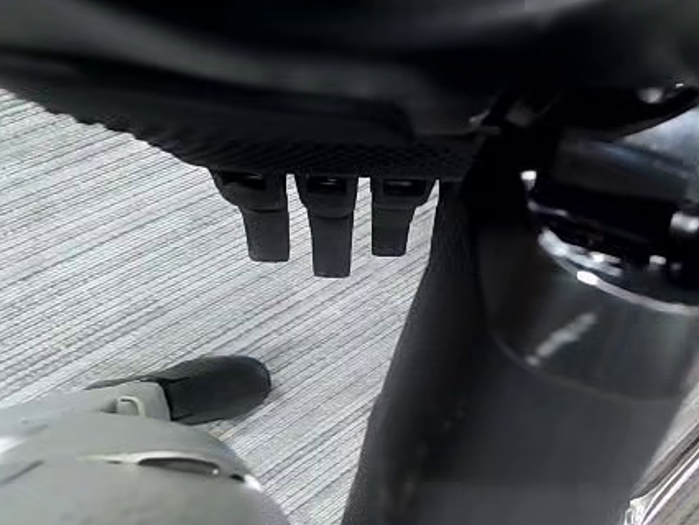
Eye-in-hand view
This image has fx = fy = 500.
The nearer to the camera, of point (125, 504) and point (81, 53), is point (81, 53).
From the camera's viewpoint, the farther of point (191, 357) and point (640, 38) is point (191, 357).
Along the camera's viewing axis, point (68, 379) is 22 inches out.
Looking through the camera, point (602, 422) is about 2 inches away.
